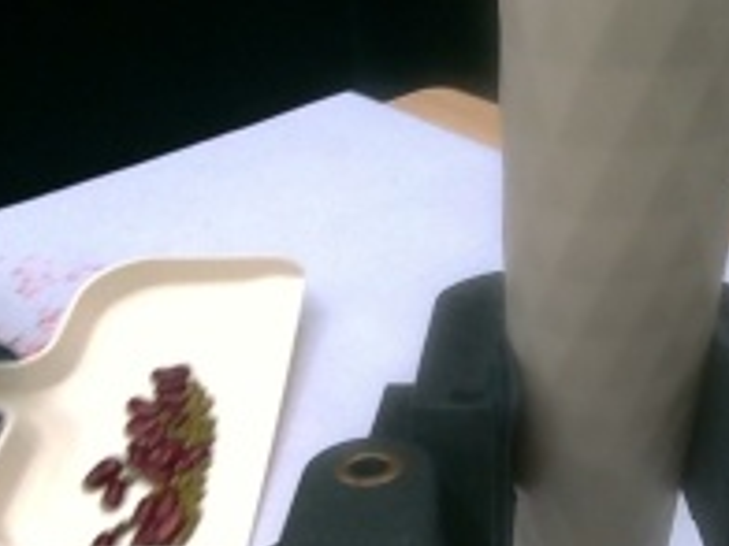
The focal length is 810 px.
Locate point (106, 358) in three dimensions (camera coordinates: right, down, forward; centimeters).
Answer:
(-12.0, 4.2, 41.6)

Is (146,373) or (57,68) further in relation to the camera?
(57,68)

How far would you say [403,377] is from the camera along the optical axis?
38.9cm

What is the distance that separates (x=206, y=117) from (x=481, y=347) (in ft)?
4.32

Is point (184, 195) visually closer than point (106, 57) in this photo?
Yes

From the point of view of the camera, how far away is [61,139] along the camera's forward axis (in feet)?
3.98

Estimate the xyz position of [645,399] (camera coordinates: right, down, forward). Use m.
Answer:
(0.029, 0.013, 0.080)

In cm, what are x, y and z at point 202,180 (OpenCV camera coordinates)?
(-10.8, -6.4, 60.0)

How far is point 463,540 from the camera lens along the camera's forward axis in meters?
0.08

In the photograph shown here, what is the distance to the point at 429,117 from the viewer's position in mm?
700

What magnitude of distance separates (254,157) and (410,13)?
1043 mm

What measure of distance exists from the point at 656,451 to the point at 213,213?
490 mm

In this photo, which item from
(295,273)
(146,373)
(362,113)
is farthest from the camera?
(362,113)

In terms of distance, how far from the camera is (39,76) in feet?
3.83

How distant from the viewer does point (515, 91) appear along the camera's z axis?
72 mm

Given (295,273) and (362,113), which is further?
(362,113)

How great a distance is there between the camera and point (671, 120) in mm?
65

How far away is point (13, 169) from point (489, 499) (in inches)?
47.63

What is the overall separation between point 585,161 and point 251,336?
0.36m

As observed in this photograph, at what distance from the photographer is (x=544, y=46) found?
66 mm

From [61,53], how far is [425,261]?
86.7 centimetres

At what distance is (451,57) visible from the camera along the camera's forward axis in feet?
5.42

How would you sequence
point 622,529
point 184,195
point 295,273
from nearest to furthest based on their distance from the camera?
1. point 622,529
2. point 295,273
3. point 184,195
